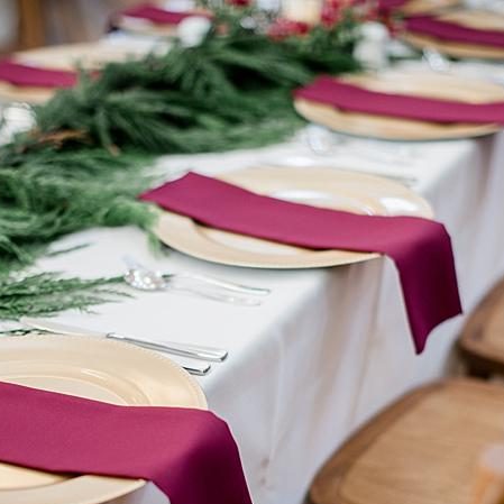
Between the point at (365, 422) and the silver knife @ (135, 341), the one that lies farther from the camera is the point at (365, 422).
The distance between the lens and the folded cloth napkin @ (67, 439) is 1.27 meters.
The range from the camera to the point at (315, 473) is 1.74 meters.
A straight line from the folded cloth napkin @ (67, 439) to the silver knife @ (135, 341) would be 0.20 meters long.
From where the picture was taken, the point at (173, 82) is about 2.16 meters away.
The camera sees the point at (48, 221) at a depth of 1.70 meters.
